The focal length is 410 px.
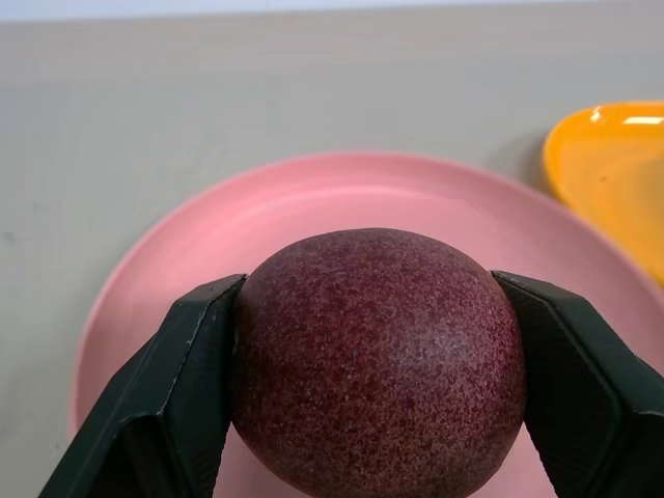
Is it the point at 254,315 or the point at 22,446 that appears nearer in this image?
the point at 254,315

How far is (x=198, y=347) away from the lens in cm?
6.9

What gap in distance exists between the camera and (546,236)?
0.603 feet

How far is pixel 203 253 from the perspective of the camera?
186 millimetres

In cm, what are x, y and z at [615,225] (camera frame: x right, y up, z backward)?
(14.7, 1.3, -20.9)

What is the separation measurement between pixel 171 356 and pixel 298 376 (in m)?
0.021

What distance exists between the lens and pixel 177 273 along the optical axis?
0.576 ft

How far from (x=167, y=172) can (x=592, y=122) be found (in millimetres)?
274

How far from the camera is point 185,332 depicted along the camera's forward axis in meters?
0.070

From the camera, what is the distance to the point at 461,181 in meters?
0.208

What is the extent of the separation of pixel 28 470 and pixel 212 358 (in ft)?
0.314

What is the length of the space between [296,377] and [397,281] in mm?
25

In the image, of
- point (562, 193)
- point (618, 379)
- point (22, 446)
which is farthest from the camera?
point (562, 193)

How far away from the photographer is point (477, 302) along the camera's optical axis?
0.252ft

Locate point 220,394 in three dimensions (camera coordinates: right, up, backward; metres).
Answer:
(-0.021, -0.027, -0.077)

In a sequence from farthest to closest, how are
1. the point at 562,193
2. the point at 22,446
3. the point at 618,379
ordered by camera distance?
the point at 562,193, the point at 22,446, the point at 618,379

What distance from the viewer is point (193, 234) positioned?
0.190 meters

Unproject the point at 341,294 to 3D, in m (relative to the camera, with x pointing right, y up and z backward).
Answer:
(0.002, -0.008, -0.074)

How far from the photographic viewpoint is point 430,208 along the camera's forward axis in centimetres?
21.0

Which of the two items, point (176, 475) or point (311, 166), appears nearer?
point (176, 475)

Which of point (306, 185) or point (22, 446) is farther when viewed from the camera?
point (306, 185)
